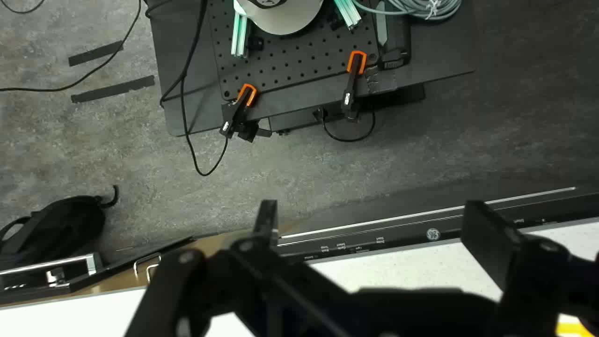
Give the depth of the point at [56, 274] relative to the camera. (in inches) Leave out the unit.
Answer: 40.6
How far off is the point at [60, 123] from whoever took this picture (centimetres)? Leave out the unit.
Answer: 179.9
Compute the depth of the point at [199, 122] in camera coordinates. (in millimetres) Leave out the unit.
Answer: 647
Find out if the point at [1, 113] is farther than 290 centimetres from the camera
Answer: No.
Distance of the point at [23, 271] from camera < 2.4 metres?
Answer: Yes.
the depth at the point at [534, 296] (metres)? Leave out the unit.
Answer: 0.085
